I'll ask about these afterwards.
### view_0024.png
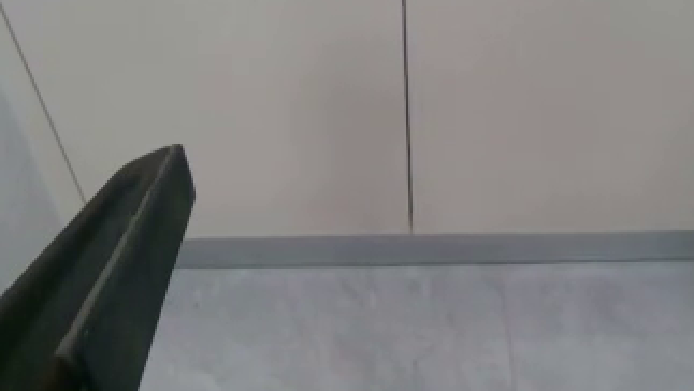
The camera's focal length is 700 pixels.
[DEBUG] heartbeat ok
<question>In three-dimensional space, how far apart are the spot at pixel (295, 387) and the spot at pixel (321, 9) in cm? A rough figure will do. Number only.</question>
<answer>46</answer>
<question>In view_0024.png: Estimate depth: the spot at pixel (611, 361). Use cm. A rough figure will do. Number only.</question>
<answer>86</answer>
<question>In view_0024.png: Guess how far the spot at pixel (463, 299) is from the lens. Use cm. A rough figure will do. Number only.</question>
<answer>96</answer>
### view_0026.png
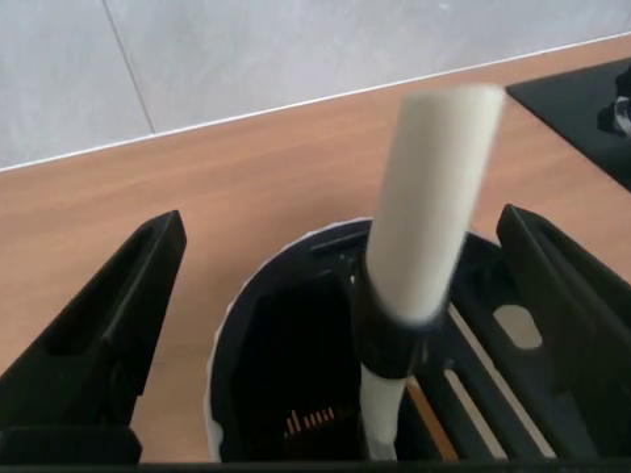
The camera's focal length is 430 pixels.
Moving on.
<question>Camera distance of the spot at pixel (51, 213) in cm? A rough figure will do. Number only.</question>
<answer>46</answer>
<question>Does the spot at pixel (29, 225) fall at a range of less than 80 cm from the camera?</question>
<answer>yes</answer>
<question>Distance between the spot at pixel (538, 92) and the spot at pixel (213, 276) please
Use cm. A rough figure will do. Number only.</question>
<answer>49</answer>
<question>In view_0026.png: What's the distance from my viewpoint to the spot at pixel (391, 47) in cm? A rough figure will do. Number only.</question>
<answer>63</answer>
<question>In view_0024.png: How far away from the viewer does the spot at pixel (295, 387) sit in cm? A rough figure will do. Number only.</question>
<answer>88</answer>
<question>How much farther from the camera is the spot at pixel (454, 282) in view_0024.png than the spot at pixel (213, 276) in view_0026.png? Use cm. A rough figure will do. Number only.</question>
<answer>58</answer>
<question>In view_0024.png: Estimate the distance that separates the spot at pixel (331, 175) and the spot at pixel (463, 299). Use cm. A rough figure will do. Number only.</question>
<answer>27</answer>
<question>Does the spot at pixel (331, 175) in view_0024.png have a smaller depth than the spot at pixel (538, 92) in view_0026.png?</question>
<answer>no</answer>
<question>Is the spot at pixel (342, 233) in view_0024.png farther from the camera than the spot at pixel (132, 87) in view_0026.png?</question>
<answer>yes</answer>
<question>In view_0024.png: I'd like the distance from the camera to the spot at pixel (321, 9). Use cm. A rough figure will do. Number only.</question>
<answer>70</answer>
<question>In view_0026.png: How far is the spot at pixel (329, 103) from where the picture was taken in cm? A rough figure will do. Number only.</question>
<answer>62</answer>
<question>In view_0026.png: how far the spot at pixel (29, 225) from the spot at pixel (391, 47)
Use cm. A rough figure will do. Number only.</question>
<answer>52</answer>
